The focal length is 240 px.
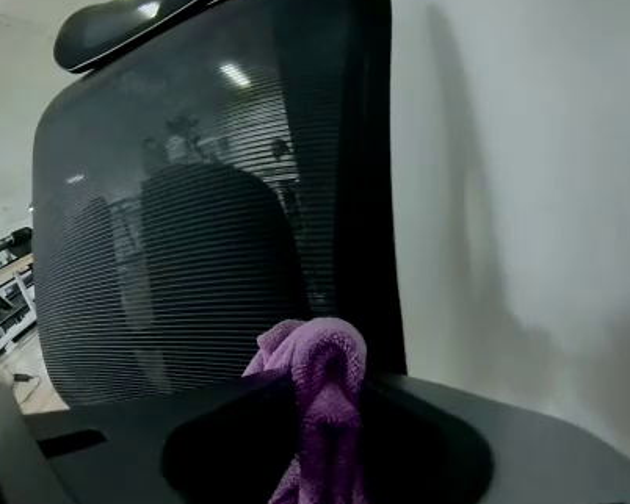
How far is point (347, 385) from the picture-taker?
9.3cm

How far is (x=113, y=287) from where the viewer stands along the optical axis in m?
0.200

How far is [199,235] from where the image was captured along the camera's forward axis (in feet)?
0.613

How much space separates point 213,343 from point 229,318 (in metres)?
0.029

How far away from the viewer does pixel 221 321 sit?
181mm

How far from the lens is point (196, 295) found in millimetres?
185

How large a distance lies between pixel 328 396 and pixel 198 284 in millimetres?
142

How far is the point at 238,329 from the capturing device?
0.587ft

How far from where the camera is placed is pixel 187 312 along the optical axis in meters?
0.186

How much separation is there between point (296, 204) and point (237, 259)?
62mm

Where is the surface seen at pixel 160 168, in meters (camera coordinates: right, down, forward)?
(-0.146, -0.079, 0.199)

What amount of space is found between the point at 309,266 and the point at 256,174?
0.276 ft

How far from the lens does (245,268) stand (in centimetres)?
17.9

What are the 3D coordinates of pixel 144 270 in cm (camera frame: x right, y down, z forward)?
(-15.6, 1.6, 19.5)
